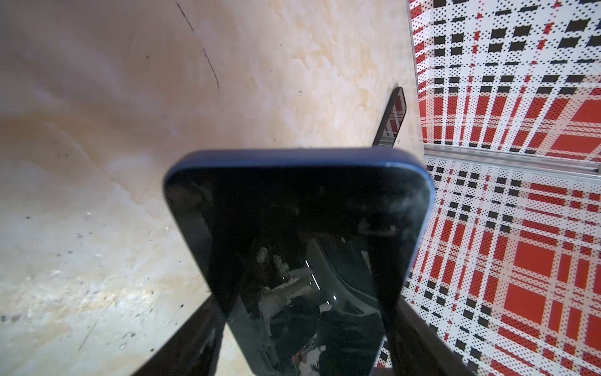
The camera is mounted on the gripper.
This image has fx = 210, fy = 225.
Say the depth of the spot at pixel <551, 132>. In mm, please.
525
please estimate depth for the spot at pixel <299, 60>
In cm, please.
20.5
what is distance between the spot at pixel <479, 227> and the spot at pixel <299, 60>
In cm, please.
70.9
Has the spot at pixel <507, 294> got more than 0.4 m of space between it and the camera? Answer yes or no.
Yes
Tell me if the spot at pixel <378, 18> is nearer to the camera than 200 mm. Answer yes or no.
No
